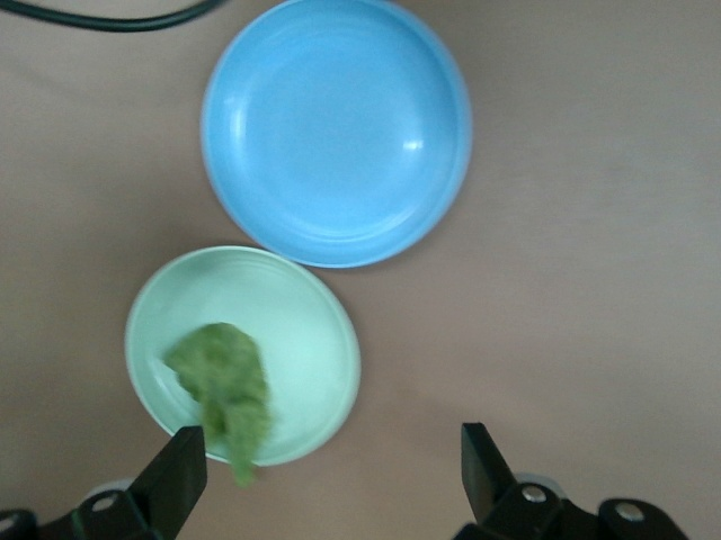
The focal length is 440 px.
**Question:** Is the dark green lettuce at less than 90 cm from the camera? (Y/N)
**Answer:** Y

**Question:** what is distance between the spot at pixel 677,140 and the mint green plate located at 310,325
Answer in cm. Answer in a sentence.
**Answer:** The straight-line distance between the spot at pixel 677,140 and the mint green plate located at 310,325 is 31.7 cm.

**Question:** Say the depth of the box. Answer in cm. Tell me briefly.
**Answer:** I don't see any box in this image.

